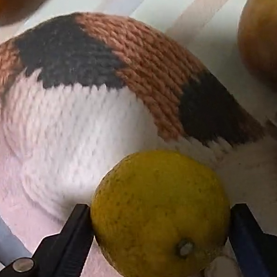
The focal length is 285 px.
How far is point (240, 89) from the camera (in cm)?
15.0
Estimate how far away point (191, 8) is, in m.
0.148
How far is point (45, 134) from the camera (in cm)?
13.9
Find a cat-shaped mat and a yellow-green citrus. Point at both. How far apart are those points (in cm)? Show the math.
Cat-shaped mat: pixel (83, 116), depth ≈ 14.1 cm
Yellow-green citrus: pixel (160, 217), depth ≈ 9.1 cm
Offset in the image plane ≈ 5.3 cm
Depth offset = 14.1 − 9.1 = 5.0 cm
Total distance = √(offset in the image plane² + depth offset²) = √(5.3² + 5.0²) = 7.3 cm
